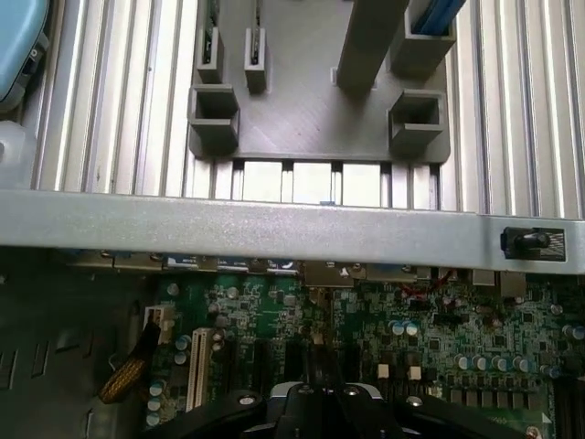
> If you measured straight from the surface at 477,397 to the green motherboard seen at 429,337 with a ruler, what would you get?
49 millimetres
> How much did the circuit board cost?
The photo doesn't show what the circuit board cost.
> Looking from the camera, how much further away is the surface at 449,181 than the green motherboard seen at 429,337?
42 millimetres
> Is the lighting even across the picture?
No, the ribbed metal surface at the top is bright, while the enclosure below the bar is noticeably darker.
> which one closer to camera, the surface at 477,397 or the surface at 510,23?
the surface at 477,397
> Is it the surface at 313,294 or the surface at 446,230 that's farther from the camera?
the surface at 313,294
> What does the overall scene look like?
A green circuit board full of components sits inside a metal enclosure in the lower part of the view, with a metal bar running across above it. Beyond the bar is a ribbed metal surface holding a gray plate with several raised holders. Dark gripper parts reach in from the bottom edge.
